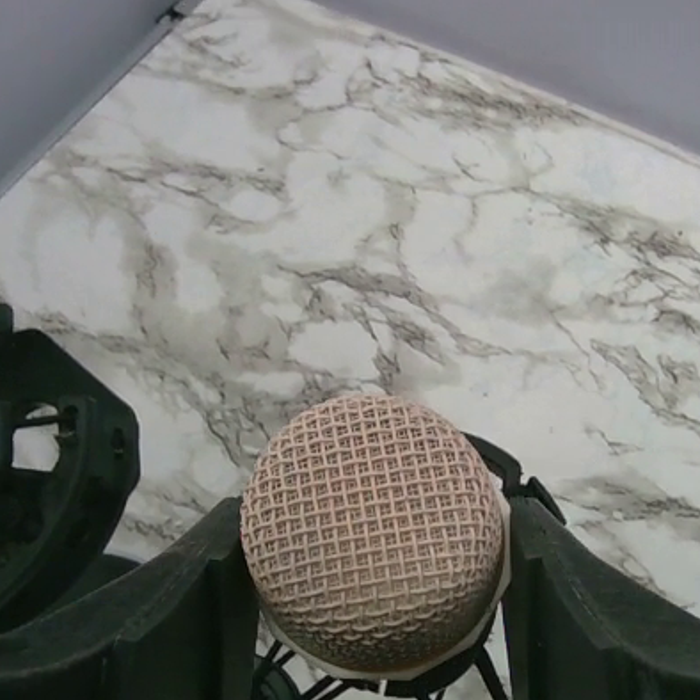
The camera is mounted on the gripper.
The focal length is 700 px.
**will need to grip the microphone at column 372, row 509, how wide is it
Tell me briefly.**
In reality, the microphone at column 372, row 509 is 1.8 in wide.

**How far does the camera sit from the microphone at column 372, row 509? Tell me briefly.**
Looking through the camera, the microphone at column 372, row 509 is about 4.7 in away.

